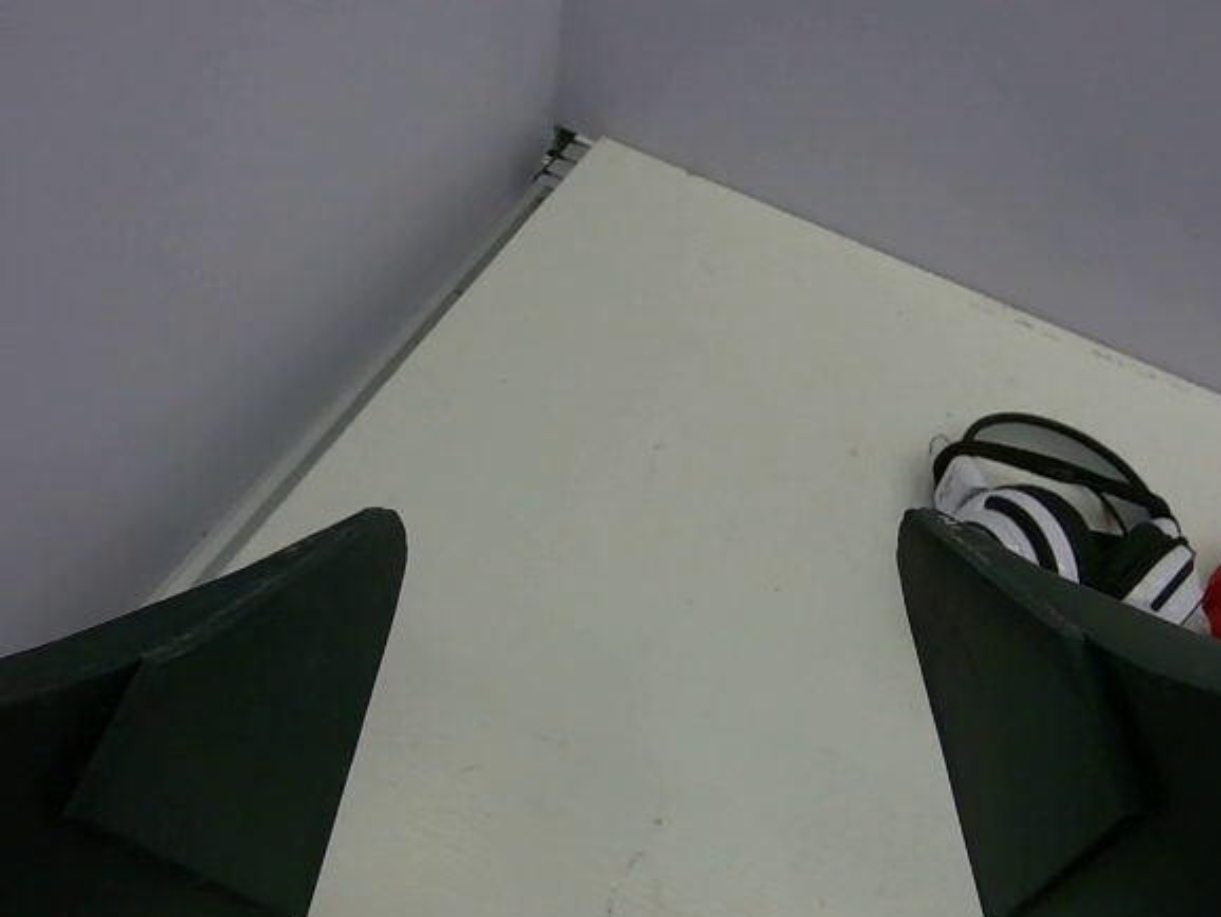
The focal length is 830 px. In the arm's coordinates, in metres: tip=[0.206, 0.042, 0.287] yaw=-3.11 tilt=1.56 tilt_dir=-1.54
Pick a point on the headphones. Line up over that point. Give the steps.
Headphones: at (1143, 565)
Spot straight below the gripper: (544, 871)
Error right in the picture: about 0.308 m
Error up in the picture: about 0.146 m
Picture right, in the arm's axes = (cos(yaw), sin(yaw)) = (cos(-3.11), sin(-3.11)) = (-1.000, -0.032)
Picture up, in the arm's axes = (-sin(yaw), cos(yaw)) = (0.032, -1.000)
Move = error right * picture right + error up * picture up = 0.308 * (-1.000, -0.032) + 0.146 * (0.032, -1.000) = (-0.303, -0.156) m
Target = tip + move = (0.206, 0.042) + (-0.303, -0.156) = (-0.097, -0.114) m
Distance to move = sqrt((-0.303)^2 + (-0.156)^2) = 0.341 m
Lined up before the move (within 0.02 m)? 0.341 >= 0.02, so no
